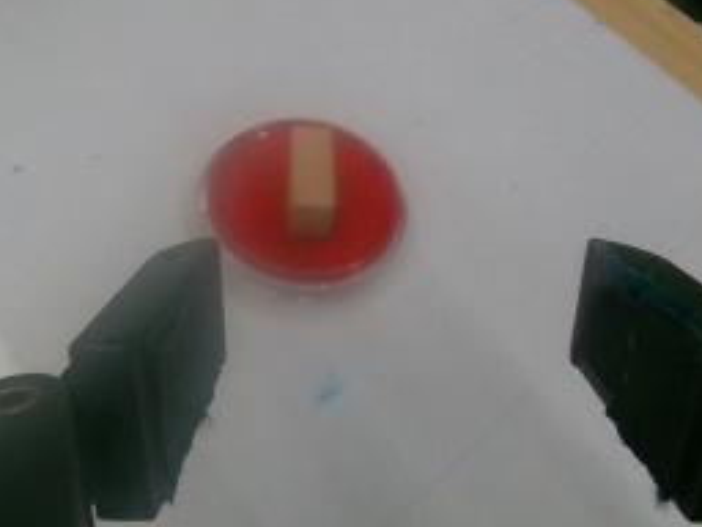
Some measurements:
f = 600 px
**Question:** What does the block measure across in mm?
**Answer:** 16

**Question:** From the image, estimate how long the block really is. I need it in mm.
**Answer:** 42

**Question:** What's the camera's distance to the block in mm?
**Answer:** 206

